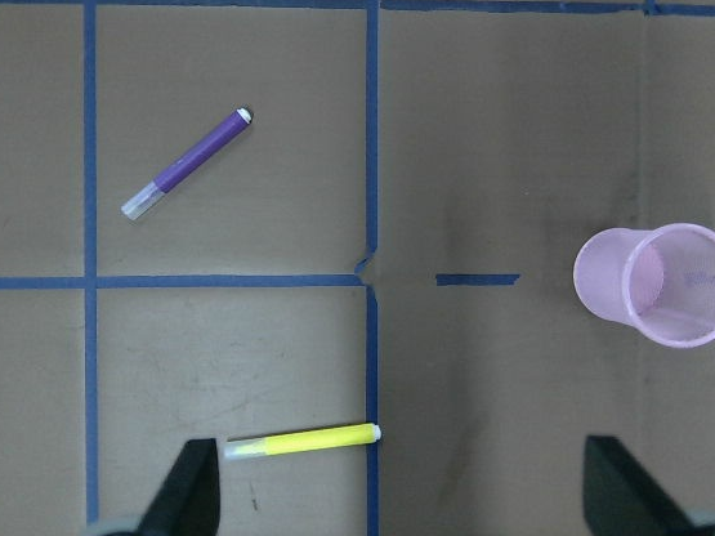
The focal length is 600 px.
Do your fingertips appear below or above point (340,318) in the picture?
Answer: below
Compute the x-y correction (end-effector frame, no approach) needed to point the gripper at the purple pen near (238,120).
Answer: 0.113 metres left and 0.112 metres up
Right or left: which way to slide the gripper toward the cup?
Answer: right
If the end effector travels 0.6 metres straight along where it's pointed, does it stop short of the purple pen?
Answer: no
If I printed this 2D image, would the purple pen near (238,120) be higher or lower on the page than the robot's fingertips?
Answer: higher
